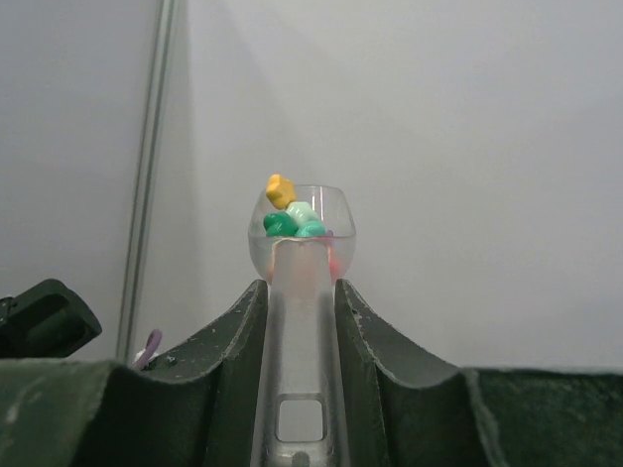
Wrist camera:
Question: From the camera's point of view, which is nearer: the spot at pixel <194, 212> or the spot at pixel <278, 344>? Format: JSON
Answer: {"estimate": "spot at pixel <278, 344>"}

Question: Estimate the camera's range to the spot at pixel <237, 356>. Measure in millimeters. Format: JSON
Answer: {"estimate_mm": 79}

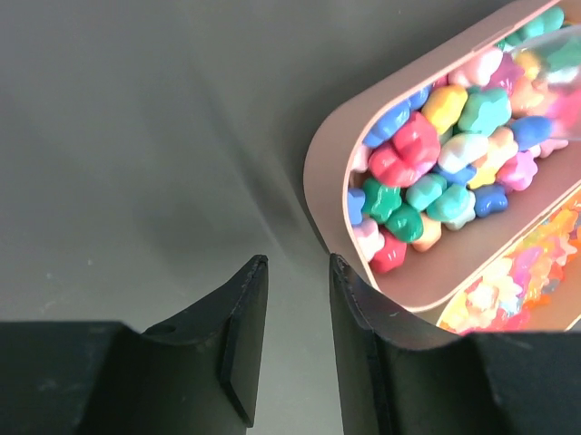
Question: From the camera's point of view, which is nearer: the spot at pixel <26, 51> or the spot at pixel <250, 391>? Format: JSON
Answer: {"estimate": "spot at pixel <250, 391>"}

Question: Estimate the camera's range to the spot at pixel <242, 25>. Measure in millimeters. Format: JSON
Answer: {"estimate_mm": 142}

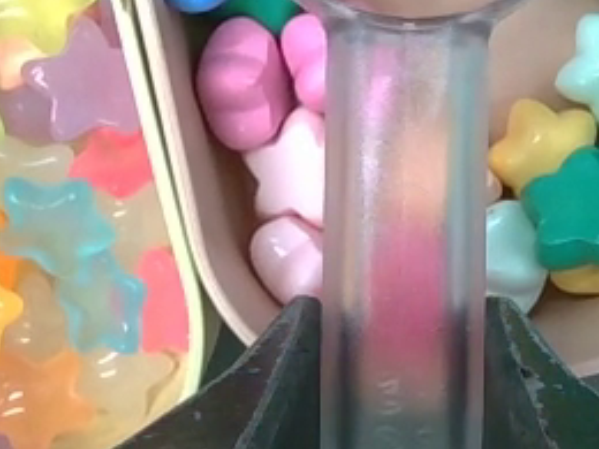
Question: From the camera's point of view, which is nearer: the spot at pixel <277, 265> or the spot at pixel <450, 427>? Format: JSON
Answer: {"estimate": "spot at pixel <450, 427>"}

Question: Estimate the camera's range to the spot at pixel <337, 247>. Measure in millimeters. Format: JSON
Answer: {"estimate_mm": 131}

